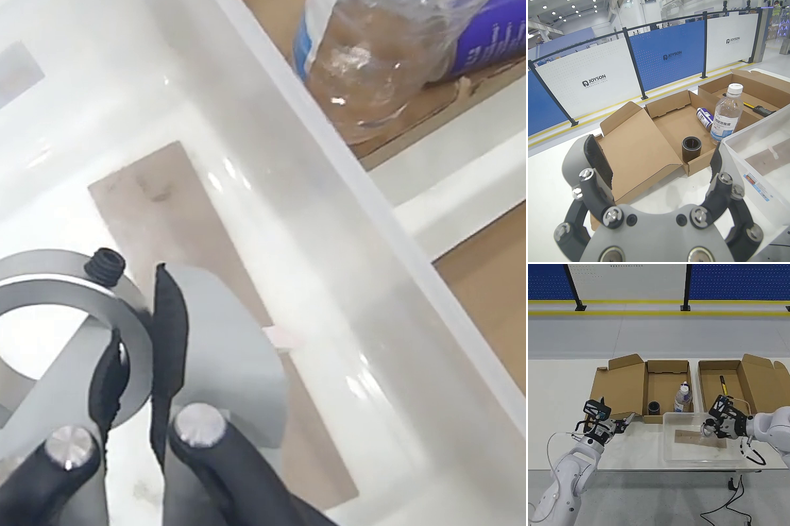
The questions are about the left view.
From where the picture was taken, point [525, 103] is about 12.6 inches away.
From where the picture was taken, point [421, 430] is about 10.7 inches away.
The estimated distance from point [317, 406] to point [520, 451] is 4.0 inches.
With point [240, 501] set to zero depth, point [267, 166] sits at 7.4 inches.
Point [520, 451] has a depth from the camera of 7.7 inches.
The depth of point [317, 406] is 10.8 inches.
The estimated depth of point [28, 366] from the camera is 10.3 inches.
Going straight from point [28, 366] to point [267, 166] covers 6.6 inches.
